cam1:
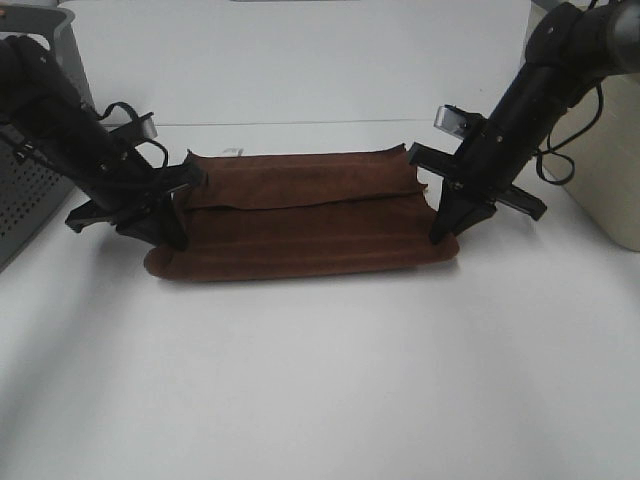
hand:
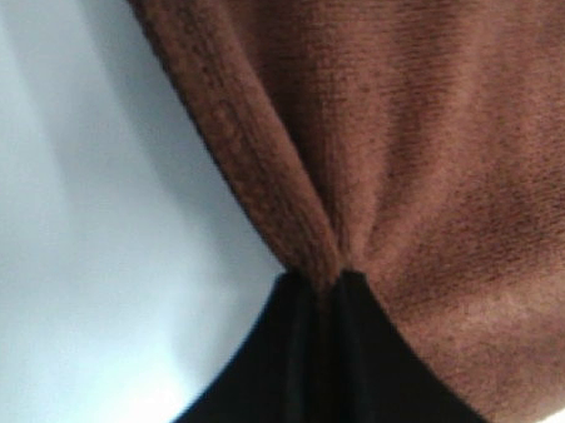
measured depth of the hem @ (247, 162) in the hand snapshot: 11.7 cm
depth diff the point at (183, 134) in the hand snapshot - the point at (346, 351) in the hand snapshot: 3.3 cm
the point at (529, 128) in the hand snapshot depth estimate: 16.0 cm
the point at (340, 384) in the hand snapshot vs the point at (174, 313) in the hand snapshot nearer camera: the point at (340, 384) in the hand snapshot
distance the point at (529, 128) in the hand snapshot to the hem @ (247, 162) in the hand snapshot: 8.5 cm
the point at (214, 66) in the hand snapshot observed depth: 11.3 cm
